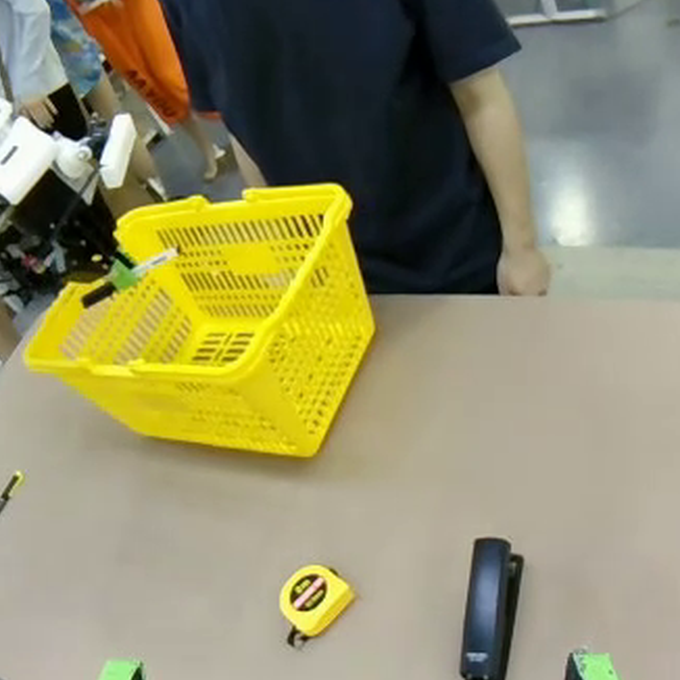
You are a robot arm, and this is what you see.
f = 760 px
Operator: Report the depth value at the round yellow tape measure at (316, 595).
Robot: The round yellow tape measure at (316, 595) is at a depth of 26.6 inches.
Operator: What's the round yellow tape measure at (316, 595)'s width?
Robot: For the round yellow tape measure at (316, 595), the width is 2.3 inches.
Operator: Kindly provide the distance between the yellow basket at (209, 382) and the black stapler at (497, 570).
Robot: Going straight from the yellow basket at (209, 382) to the black stapler at (497, 570) covers 11.6 inches.
